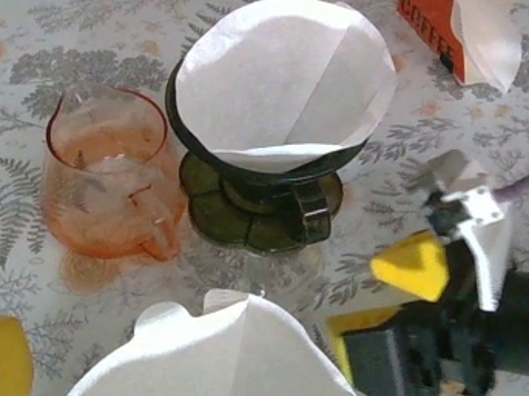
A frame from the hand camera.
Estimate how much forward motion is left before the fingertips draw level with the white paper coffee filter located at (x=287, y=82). roughly 229 mm
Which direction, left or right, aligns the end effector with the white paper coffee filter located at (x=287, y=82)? left
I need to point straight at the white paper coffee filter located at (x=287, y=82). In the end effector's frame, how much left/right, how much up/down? 17 mm left, then 50 mm down
